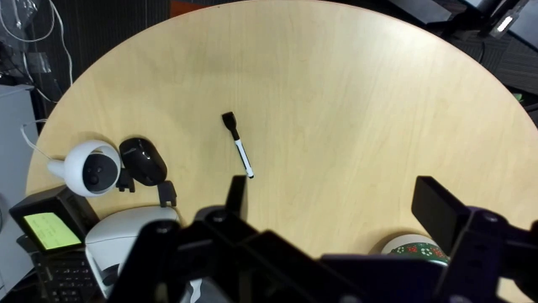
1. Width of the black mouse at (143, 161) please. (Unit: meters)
The black mouse at (143, 161): about 0.058 m.
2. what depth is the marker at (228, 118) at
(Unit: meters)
It's 0.501 m away.
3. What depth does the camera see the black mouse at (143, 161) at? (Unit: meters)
Its depth is about 0.516 m.
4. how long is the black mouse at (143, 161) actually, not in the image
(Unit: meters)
0.093 m, roughly.
